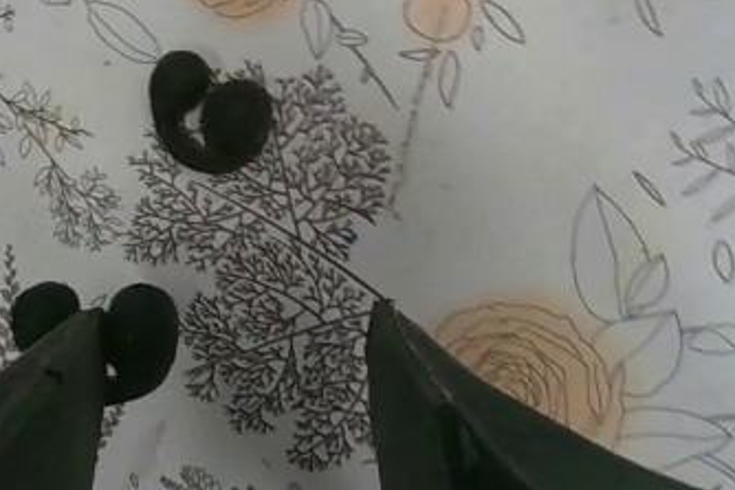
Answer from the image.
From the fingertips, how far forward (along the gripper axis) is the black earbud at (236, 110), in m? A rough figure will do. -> 0.04
